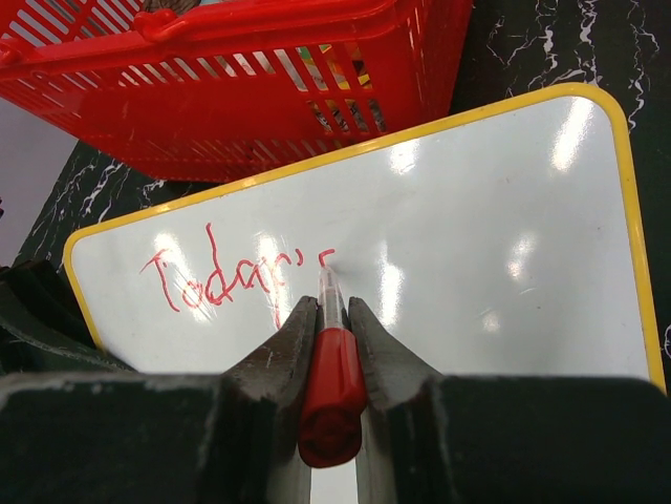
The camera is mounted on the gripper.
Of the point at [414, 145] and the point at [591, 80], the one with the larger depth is the point at [591, 80].
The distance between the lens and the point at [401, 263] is 0.224 m.
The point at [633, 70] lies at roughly 0.362 m from the camera.
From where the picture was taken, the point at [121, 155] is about 0.485 m away.
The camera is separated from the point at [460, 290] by 0.218 m.
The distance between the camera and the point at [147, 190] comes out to 0.562 m.
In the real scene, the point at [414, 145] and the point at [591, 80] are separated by 0.279 m, point to point.
